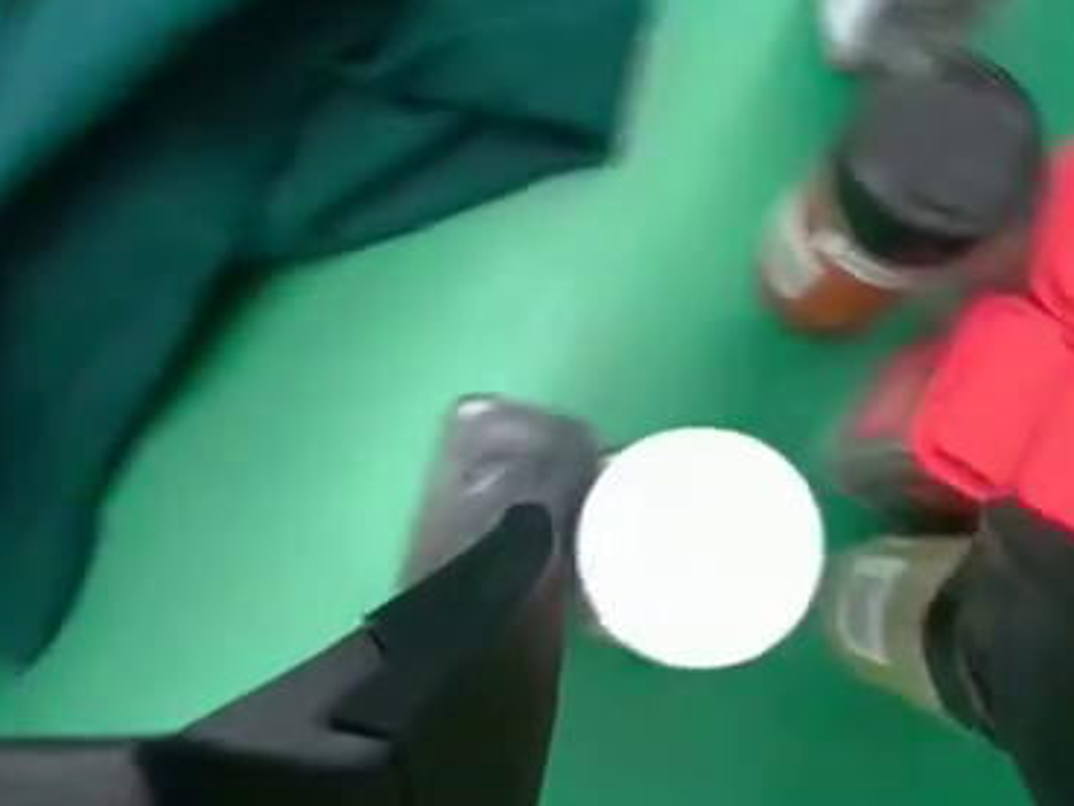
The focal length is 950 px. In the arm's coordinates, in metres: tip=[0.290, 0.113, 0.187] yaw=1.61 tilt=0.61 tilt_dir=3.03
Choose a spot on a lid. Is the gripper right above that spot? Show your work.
Lid: pixel (698, 524)
Where the gripper would land: (692, 584)
Gap right in the picture: about 0.001 m
Gap up in the picture: about 0.011 m
Picture right, in the arm's axes = (cos(yaw), sin(yaw)) = (cos(1.61), sin(1.61)) = (-0.039, 0.999)
Picture up, in the arm's axes = (-sin(yaw), cos(yaw)) = (-0.999, -0.039)
Move = gap right * picture right + gap up * picture up = 0.001 * (-0.039, 0.999) + 0.011 * (-0.999, -0.039) = (-0.011, 0.001) m
Goal = tip + move = (0.290, 0.113) + (-0.011, 0.001) = (0.279, 0.114) m
Distance to move = sqrt((-0.011)^2 + 0.001^2) = 0.011 m
Lined up (within 0.02 m)? 0.011 < 0.02, so yes
